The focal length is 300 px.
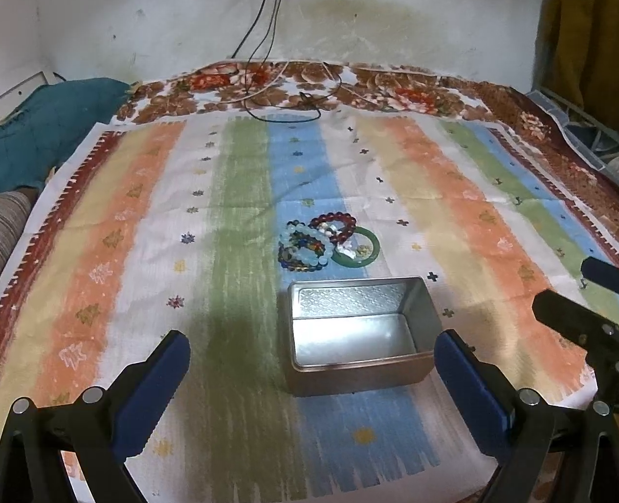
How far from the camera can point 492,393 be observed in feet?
0.219

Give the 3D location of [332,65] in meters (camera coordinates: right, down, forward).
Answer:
(0.077, -0.641, 0.893)

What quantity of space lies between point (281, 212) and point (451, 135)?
586 millimetres

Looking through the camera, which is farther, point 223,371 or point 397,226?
point 397,226

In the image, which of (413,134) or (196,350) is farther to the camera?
(413,134)

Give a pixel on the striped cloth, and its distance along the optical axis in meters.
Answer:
(454,201), 0.508 meters

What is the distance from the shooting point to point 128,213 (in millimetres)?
443

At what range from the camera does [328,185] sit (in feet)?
1.690

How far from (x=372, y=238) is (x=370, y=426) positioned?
263 millimetres

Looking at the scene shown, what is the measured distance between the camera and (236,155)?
1.896 ft

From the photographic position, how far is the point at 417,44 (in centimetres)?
88.2

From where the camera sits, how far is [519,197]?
0.554 m

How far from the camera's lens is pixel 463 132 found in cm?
76.5

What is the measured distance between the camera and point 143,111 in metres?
0.737

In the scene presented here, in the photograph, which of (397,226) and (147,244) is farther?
(397,226)

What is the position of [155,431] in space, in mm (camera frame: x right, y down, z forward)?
(-146, 170, 220)

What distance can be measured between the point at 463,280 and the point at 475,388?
0.345m

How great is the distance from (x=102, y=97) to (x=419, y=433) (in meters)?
1.085

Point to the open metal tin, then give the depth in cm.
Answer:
[359,336], 31.6 cm
